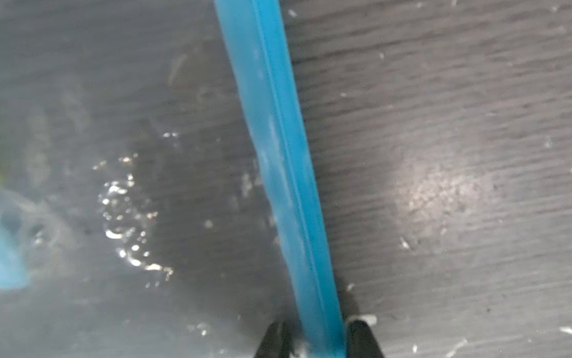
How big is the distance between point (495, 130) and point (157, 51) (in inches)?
2.81

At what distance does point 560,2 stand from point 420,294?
69 mm

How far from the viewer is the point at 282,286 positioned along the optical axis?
88mm

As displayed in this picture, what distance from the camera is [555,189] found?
7.6 cm

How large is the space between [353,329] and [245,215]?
0.040 meters

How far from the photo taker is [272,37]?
0.064 m

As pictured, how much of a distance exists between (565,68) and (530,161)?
2.0 centimetres

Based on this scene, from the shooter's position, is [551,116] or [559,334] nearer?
[551,116]

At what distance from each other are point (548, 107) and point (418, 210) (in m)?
0.034

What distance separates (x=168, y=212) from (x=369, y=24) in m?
0.057

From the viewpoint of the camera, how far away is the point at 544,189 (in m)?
0.076

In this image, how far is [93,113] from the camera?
2.75 inches

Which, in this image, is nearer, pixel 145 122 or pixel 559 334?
pixel 145 122

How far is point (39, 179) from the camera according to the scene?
77 millimetres

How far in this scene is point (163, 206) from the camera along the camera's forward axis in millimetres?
79

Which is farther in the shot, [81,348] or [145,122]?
[81,348]

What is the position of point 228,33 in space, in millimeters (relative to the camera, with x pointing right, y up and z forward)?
(-11, 26, 64)

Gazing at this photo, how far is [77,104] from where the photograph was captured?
0.069 m

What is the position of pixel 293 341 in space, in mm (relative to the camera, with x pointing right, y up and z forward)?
(2, -40, 95)

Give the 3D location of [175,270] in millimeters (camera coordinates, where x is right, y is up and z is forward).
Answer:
(-26, -20, 86)

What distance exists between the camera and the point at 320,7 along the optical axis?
0.204 feet
